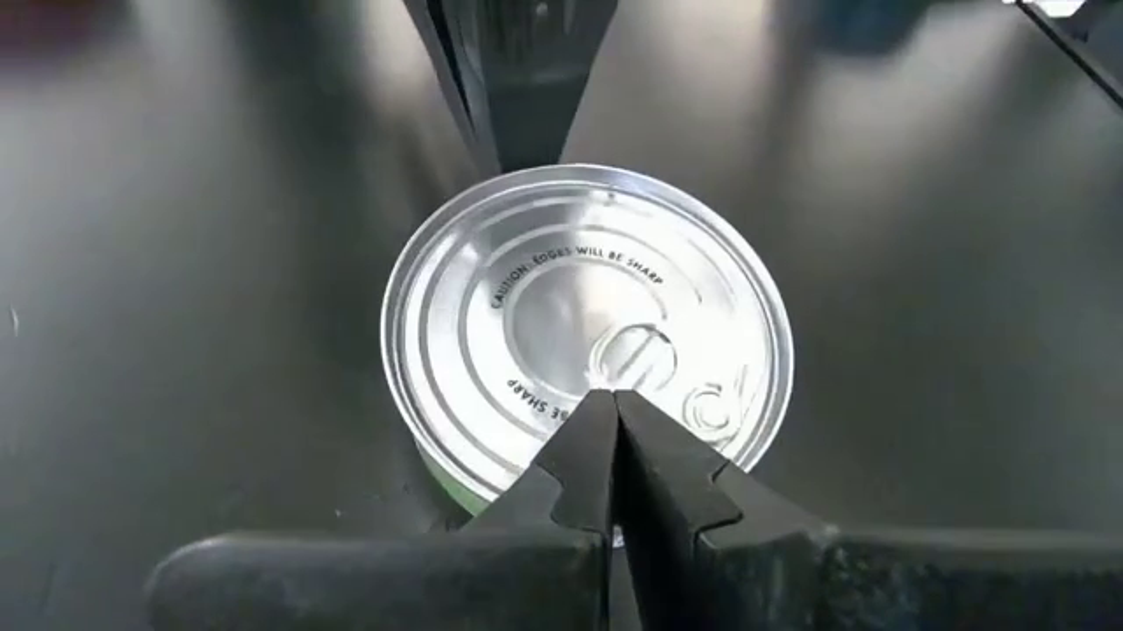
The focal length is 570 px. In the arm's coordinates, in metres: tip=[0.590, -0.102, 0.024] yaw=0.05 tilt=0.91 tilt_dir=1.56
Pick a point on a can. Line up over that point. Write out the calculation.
Can: pixel (588, 342)
Spot straight below the gripper: (602, 459)
Error right in the picture ≈ -0.005 m
Error up in the picture ≈ 0.013 m
Picture right, in the arm's axes = (cos(yaw), sin(yaw)) = (cos(0.05), sin(0.05)) = (0.999, 0.050)
Picture up, in the arm's axes = (-sin(yaw), cos(yaw)) = (-0.050, 0.999)
Move = error right * picture right + error up * picture up = -0.005 * (0.999, 0.050) + 0.013 * (-0.050, 0.999) = (-0.006, 0.013) m
New position = tip + move = (0.590, -0.102) + (-0.006, 0.013) = (0.584, -0.089) m
Distance to move = sqrt((-0.006)^2 + 0.013^2) = 0.014 m
Lined up already (within 0.02 m)? 0.014 < 0.02, so yes
